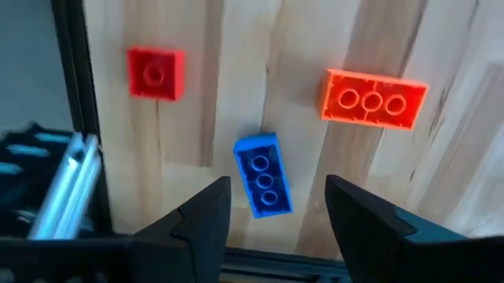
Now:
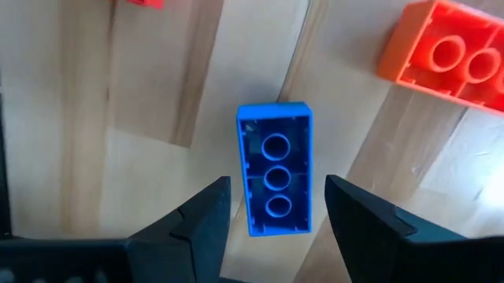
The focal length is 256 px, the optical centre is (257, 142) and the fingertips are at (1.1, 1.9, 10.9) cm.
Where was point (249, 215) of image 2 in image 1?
[252, 205]
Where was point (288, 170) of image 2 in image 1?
[270, 176]
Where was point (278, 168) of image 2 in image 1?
[264, 175]
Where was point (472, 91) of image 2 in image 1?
[374, 115]
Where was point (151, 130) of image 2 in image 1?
[187, 160]
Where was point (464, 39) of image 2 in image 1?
[355, 90]
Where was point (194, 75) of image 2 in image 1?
[207, 124]
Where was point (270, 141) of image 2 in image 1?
[256, 160]
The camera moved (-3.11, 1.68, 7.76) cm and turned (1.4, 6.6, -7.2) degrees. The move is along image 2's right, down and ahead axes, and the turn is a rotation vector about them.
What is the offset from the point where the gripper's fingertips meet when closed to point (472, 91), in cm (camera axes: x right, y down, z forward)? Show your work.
Match in image 1: (374, 115)
Lens distortion: small
Without the rotation = (374, 115) rotated by (-1.4, -6.6, 7.2) degrees = (342, 135)
Disparity in x = 342 - 472 = -130 px
Pixels from centre = 342 - 257 = 85 px
Depth = (focal length * move right - pixels from centre * move ahead) / disparity = (256 * (-3.11) - 85 * 7.76) / (-130) = (-796.16 - 659.6) / (-130) = -1455.76 / (-130) = 11.2 cm
Right of the camera = (x - centre x) * depth / focal length = (472 - 257) * 11.2 / 256 = 9.4 cm
Down from the camera = (y - centre y) * depth / focal length = (91 - 142) * 11.2 / 256 = -2.2 cm
From the fingertips = (right, down, depth) - fingertips = (9.4, -2.2, 11.2) - (1.1, 1.9, 10.9) = (8.3, -4.1, 0.3) cm
Between the fingers? no
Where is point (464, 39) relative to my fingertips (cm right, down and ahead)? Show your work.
Match in image 1: (355, 90)
Lens distortion: small
Without the rotation = (355, 90) rotated by (-1.4, -6.6, 7.2) degrees = (327, 109)
Disparity in x = 327 - 464 = -137 px
Pixels from centre = 327 - 257 = 70 px
Depth = (focal length * move right - pixels from centre * move ahead) / disparity = (256 * (-3.11) - 70 * 7.76) / (-137) = (-796.16 - 543.2) / (-137) = -1339.36 / (-137) = 9.8 cm
Right of the camera = (x - centre x) * depth / focal length = (464 - 257) * 9.8 / 256 = 7.9 cm
Down from the camera = (y - centre y) * depth / focal length = (39 - 142) * 9.8 / 256 = -3.9 cm
From the fingertips = (right, down, depth) - fingertips = (7.9, -3.9, 9.8) - (1.1, 1.9, 10.9) = (6.8, -5.8, -1.1) cm
Between the fingers? no
